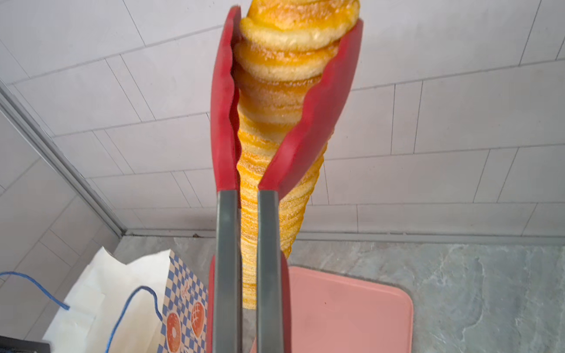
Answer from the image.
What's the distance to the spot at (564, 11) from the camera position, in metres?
0.400 m.
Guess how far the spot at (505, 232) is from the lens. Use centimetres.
63.5 cm.
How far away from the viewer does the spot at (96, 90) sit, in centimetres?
57.9 cm.
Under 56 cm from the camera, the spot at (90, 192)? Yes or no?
No.
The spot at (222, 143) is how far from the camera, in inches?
4.4 in.
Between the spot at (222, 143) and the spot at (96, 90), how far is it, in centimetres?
60.8 cm.
